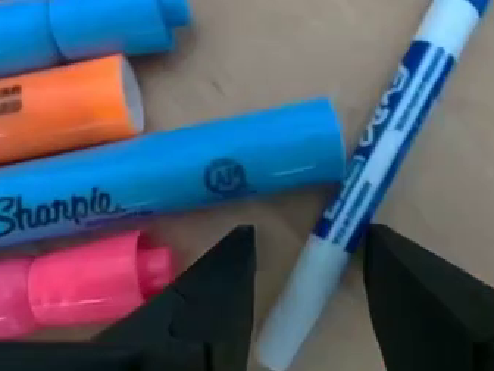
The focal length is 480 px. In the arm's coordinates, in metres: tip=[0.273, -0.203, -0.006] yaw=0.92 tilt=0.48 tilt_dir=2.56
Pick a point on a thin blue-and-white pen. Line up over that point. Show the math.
Thin blue-and-white pen: pixel (410, 84)
Where the gripper would land: (306, 241)
Error right in the picture ≈ 0.022 m
Error up in the picture ≈ 0.033 m
Picture right, in the arm's axes = (cos(yaw), sin(yaw)) = (cos(0.92), sin(0.92)) = (0.606, 0.796)
Picture up, in the arm's axes = (-sin(yaw), cos(yaw)) = (-0.796, 0.606)
Move = error right × picture right + error up × picture up = 0.022 × (0.606, 0.796) + 0.033 × (-0.796, 0.606) = (-0.013, 0.038) m
New position = tip + move = (0.273, -0.203) + (-0.013, 0.038) = (0.260, -0.165) m
Length of the move = √((-0.013)² + 0.038²) = 0.040 m
Lined up before moving (within 0.02 m)? 0.040 ≥ 0.02, so no
